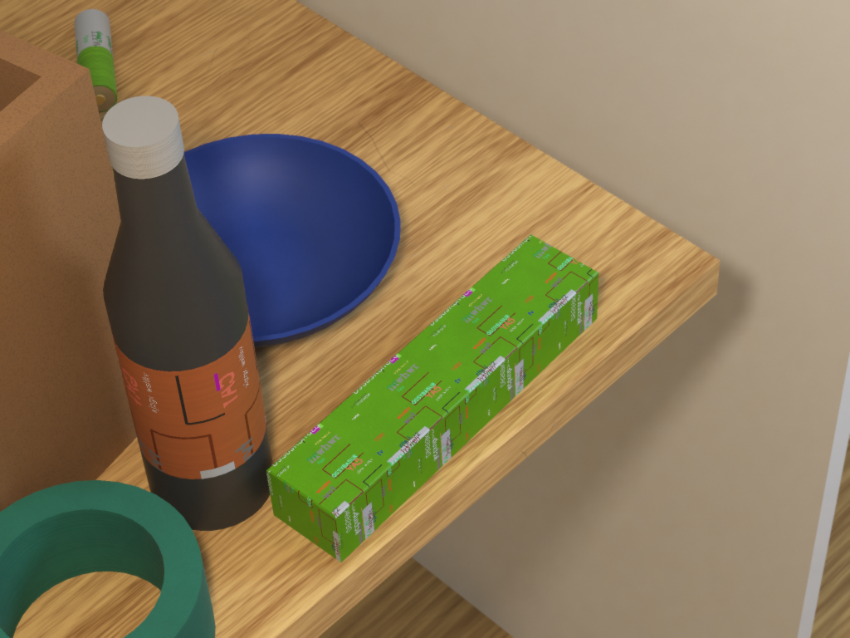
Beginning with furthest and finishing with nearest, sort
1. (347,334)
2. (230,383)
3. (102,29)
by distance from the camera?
(102,29) → (347,334) → (230,383)

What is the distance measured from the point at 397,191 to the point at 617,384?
1.374ft

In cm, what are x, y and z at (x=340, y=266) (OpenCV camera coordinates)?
(-4.4, -2.8, 101.6)

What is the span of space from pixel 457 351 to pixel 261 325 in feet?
0.385

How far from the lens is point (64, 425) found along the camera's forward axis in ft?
2.921

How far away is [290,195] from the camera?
41.18 inches

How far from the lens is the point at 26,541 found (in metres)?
0.860

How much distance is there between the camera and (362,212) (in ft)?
3.362

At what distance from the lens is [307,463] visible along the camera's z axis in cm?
88.9

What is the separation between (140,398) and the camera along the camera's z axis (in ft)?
2.783

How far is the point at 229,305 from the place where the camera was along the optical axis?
2.679ft

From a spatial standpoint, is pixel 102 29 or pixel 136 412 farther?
pixel 102 29

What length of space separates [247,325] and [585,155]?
0.501 metres

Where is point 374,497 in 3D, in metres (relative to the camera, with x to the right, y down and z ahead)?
(-0.023, 0.082, 0.888)

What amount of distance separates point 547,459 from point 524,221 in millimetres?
561

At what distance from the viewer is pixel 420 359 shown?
3.047 ft

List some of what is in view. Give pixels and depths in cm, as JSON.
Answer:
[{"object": "box", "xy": [432, 397], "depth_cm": 91.2}, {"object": "battery", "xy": [97, 55], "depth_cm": 111.6}]

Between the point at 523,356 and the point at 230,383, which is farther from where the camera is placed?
the point at 523,356
